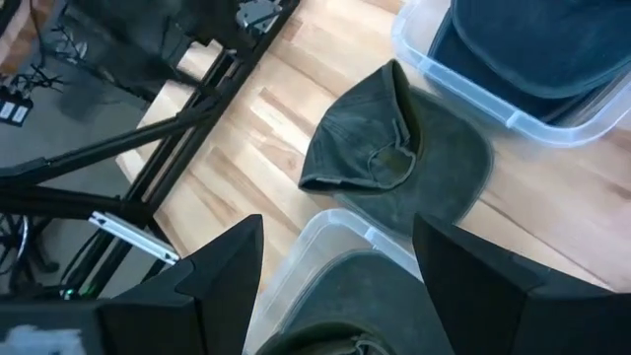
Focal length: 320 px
Distance from the fingertips to the hat located at x=399, y=157: 31.6cm.
Measured along the approach axis, the fingertips are short of the denim located at x=450, y=50 by 24.0cm.
The planar move that aligns the end effector with the denim located at x=450, y=50 is 12.3cm right and 6.0cm up.
